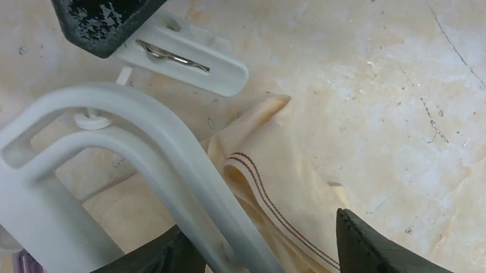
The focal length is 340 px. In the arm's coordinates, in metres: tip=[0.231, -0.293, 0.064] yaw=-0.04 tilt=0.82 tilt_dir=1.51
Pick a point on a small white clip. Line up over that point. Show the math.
Small white clip: pixel (177, 49)
Going straight down, the gripper lands at: (271, 209)
Offset right in the image: about -0.032 m
Offset up in the image: about 0.062 m
Image right, in the arm's axes = (cos(yaw), sin(yaw)) = (cos(-0.04), sin(-0.04)) = (0.999, -0.040)
Image up, in the arm's axes = (-sin(yaw), cos(yaw)) = (0.040, 0.999)
Move = offset right * image right + offset up * image up = -0.032 * (0.999, -0.040) + 0.062 * (0.040, 0.999) = (-0.029, 0.063) m
Goal = tip + move = (0.231, -0.293) + (-0.029, 0.063) = (0.202, -0.230) m
Distance to move = sqrt((-0.029)^2 + 0.063^2) = 0.069 m
Already lined up (within 0.02 m)? 0.069 >= 0.02, so no
